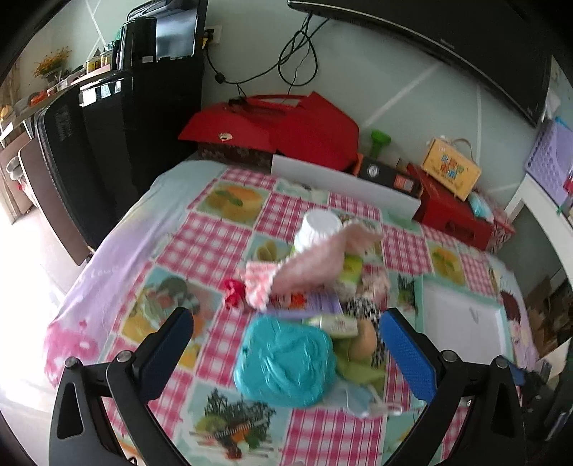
Query: In this picture, how far from the camera is the white cup? Answer in a sentence. It may not be in the frame, in which case answer "skip".
Result: Its depth is about 266 mm.
